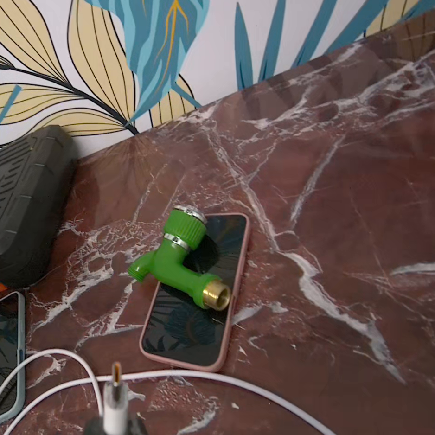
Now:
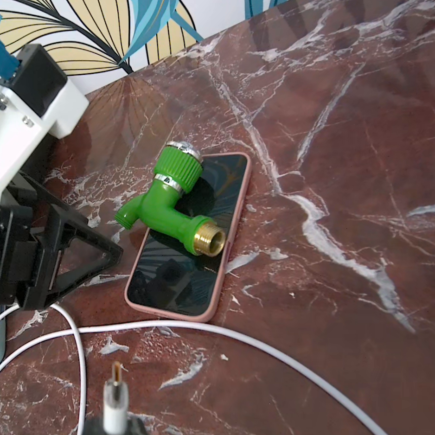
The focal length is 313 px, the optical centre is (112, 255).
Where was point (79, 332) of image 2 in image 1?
[96, 381]
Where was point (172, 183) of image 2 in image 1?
[180, 242]
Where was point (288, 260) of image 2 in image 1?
[288, 313]
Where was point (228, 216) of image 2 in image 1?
[232, 271]
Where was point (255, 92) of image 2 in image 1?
[250, 156]
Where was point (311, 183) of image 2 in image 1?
[304, 242]
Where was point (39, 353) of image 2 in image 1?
[58, 401]
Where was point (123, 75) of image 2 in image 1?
[129, 136]
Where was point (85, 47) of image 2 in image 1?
[94, 112]
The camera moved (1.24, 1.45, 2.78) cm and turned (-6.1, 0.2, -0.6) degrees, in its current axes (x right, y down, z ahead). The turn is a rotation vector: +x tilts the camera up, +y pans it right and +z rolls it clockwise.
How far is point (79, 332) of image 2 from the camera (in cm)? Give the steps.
Same point in image 1: (96, 381)
Lens distortion: small, but non-square pixels can throw off triangulation
Depth ≈ 26.7 cm
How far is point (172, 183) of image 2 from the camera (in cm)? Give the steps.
Same point in image 1: (180, 242)
Lens distortion: small, but non-square pixels can throw off triangulation
Depth ≈ 26.3 cm
